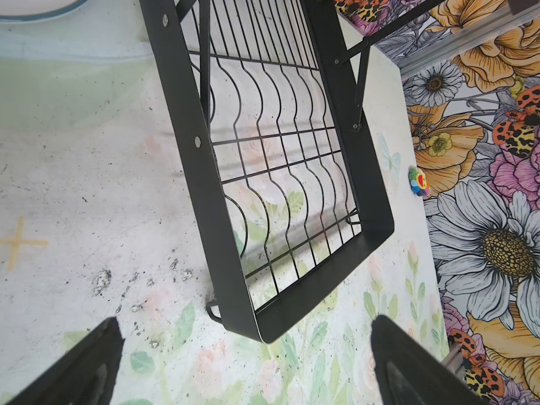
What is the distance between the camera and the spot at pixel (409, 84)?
80.9 centimetres
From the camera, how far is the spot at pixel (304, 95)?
37.7 centimetres
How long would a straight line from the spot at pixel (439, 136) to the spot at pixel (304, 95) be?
56.7 centimetres
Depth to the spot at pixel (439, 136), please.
75.4 centimetres
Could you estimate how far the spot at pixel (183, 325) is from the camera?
22.7 centimetres
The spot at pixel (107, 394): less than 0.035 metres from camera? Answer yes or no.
No
